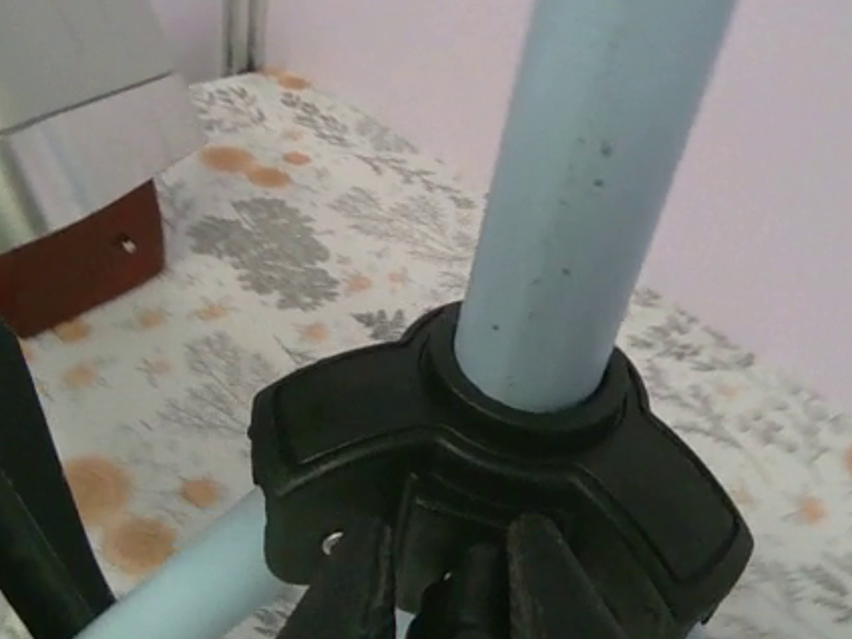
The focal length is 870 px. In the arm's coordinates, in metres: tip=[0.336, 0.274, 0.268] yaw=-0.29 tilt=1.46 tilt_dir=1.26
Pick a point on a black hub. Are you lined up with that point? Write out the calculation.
Black hub: at (501, 459)
Spot straight below the gripper: (459, 571)
Gap right in the picture ≈ 0.003 m
Gap up in the picture ≈ 0.008 m
Picture right, in the arm's axes = (cos(yaw), sin(yaw)) = (cos(-0.29), sin(-0.29)) = (0.958, -0.286)
Picture up, in the arm's axes = (-sin(yaw), cos(yaw)) = (0.286, 0.958)
Move = gap right * picture right + gap up * picture up = 0.003 * (0.958, -0.286) + 0.008 * (0.286, 0.958) = (0.005, 0.007) m
Goal = tip + move = (0.336, 0.274) + (0.005, 0.007) = (0.341, 0.281) m
Length of the move = sqrt(0.005^2 + 0.007^2) = 0.009 m
Lined up (within 0.02 m)? 0.009 < 0.02, so yes
